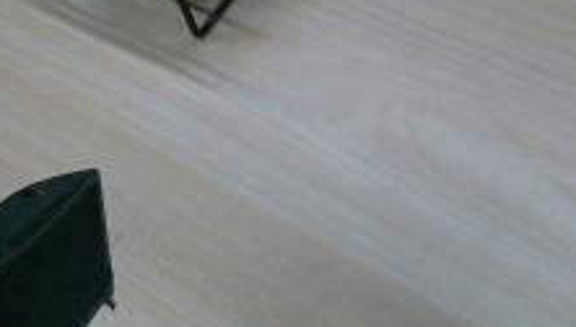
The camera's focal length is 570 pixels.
From the lens, pixel [470, 291] is about 8.4 in away.
As far as I can tell, pixel [348, 9] is 11.0 in from the camera.
Pixel [348, 9] lies at a distance from pixel [478, 268] of about 5.5 in.
Of pixel [203, 125] and pixel [478, 268], the lower depth value goes to pixel [478, 268].
Pixel [354, 310] lies at roughly 8.6 in from the camera.
From where the picture was taken, pixel [240, 216] is about 9.5 in away.
From the viewpoint of this photo, pixel [294, 131] is 10.0 in away.
